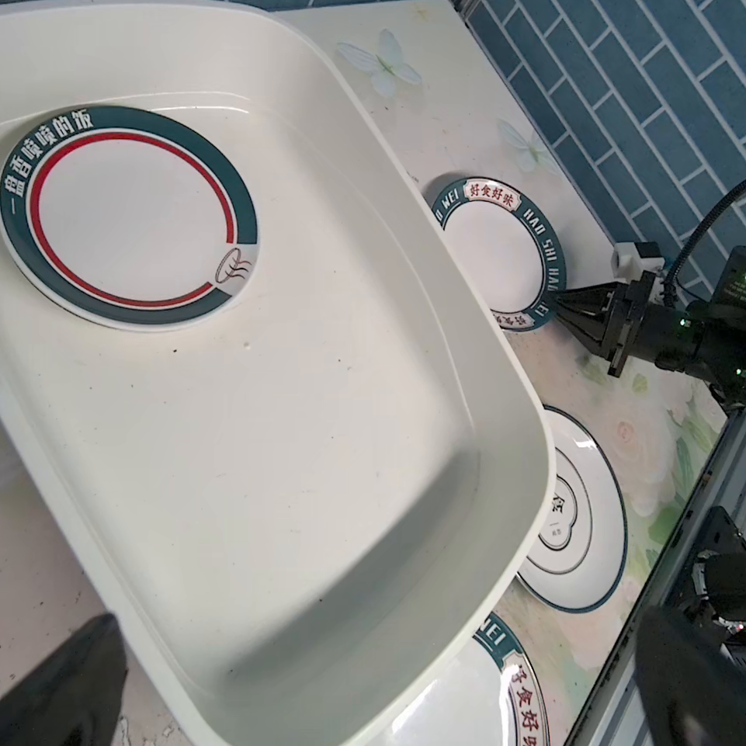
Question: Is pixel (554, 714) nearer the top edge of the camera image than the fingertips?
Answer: No.

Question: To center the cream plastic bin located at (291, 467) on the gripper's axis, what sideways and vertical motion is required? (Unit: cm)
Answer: Left by 6.1 centimetres, down by 17.3 centimetres.

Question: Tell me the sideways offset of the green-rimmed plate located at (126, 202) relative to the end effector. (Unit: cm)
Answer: Left by 18.4 centimetres.

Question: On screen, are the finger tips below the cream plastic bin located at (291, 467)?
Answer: Yes.

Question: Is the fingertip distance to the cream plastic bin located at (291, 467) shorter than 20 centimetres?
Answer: No.

